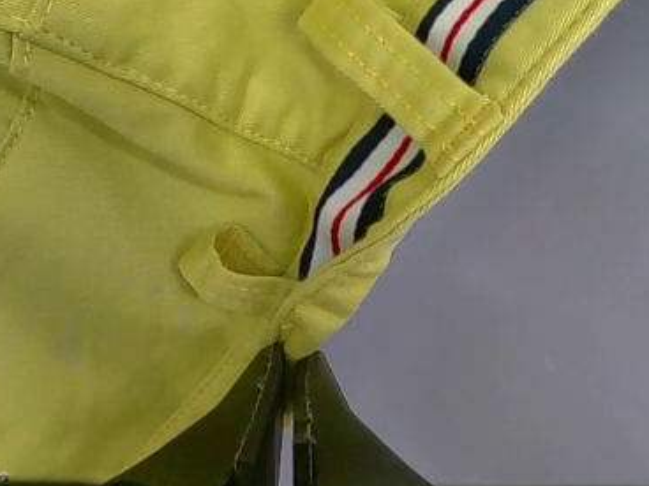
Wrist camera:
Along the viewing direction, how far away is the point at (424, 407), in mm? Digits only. 203
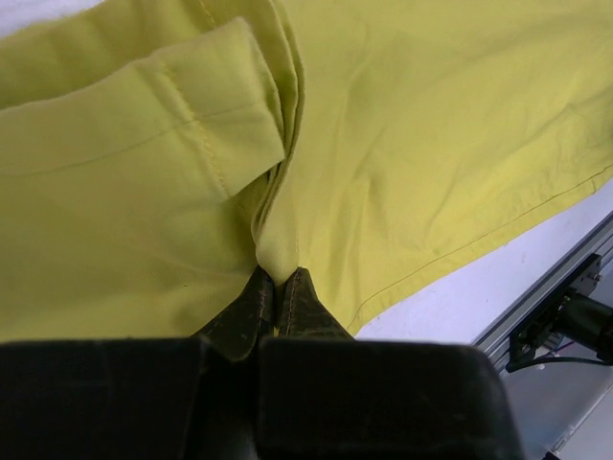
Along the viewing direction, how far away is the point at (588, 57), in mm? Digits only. 310
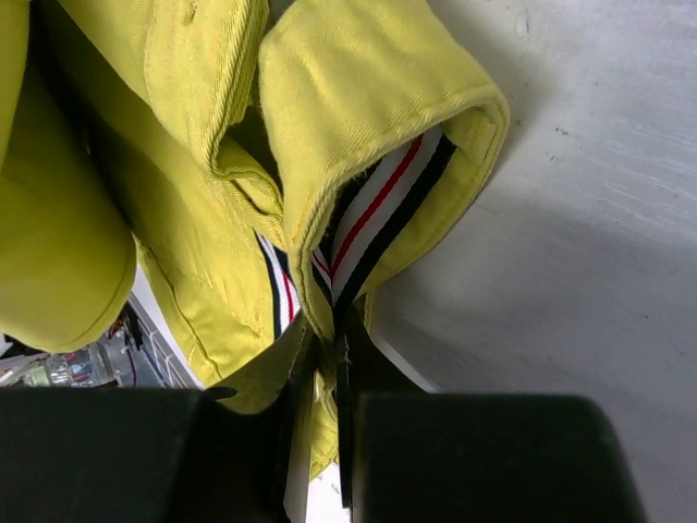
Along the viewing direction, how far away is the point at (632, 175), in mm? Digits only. 71
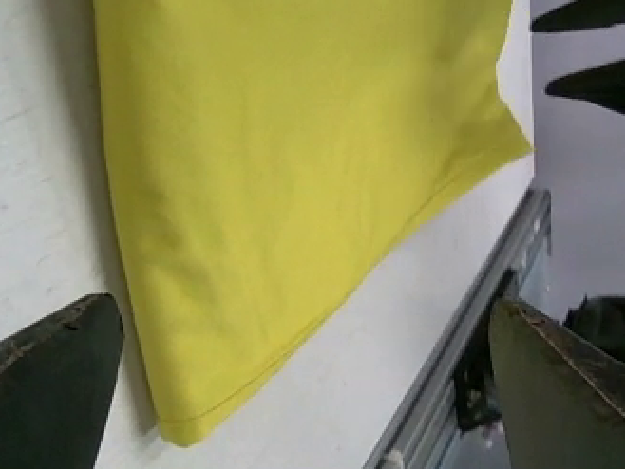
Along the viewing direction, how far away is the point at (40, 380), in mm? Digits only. 112
